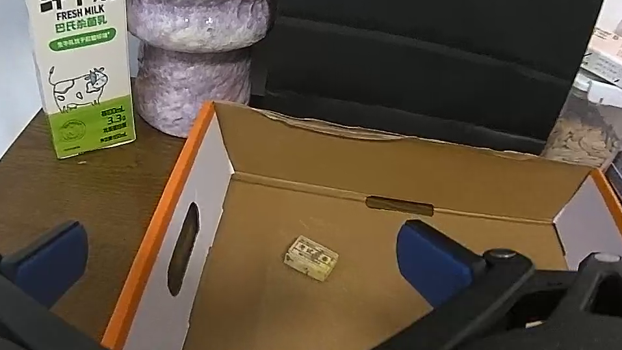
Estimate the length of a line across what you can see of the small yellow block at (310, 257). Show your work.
True span: about 3.3 cm
Edges: (289, 247), (332, 269)
Apparent span = sqrt((332 - 289)^2 + (269 - 247)^2) = 48 px
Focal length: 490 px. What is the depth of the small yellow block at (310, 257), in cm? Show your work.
Distance = focal length * true span / apparent span = 490 * 3.3 / 48 = 33.7 cm
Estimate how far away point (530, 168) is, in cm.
33.7
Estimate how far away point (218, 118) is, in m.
0.363
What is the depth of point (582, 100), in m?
0.360
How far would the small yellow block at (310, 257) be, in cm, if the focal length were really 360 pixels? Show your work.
Distance = focal length * true span / apparent span = 360 * 3.3 / 48 = 24.8 cm
